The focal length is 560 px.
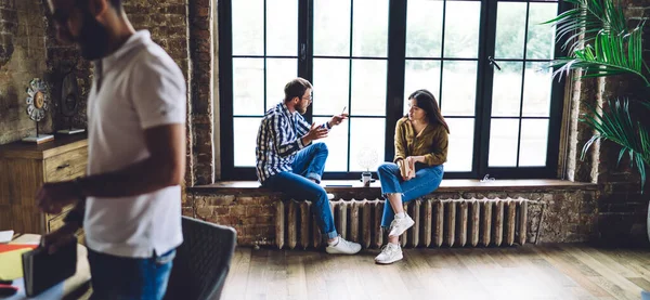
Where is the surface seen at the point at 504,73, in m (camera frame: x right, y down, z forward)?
(1.53, -0.66, 4.78)

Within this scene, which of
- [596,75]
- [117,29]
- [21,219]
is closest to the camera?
[117,29]

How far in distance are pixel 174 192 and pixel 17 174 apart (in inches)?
99.0

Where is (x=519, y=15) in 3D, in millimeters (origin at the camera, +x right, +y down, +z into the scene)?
(1647, -1138, 4730)

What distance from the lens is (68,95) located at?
4.17 meters

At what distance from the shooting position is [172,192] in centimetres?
148

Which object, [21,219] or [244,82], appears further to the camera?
[244,82]

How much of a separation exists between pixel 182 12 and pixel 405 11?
1.80 meters

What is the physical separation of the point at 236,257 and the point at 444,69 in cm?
232

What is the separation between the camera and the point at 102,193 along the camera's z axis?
4.43 ft

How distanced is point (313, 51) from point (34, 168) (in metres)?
2.27

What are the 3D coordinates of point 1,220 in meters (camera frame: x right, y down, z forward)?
(-2.05, 0.45, 3.54)

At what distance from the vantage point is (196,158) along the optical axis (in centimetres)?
451

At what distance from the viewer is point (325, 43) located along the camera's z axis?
15.2ft

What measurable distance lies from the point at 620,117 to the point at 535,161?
0.80 m

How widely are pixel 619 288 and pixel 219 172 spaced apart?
3.12 meters

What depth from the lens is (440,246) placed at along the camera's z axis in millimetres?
4617

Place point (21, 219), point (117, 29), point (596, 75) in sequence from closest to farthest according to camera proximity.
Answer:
point (117, 29)
point (21, 219)
point (596, 75)

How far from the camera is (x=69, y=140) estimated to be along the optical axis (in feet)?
12.9

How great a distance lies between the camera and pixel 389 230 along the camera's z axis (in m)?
4.51

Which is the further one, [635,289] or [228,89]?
[228,89]

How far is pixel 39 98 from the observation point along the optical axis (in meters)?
3.89

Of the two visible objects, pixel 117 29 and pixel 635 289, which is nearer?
pixel 117 29
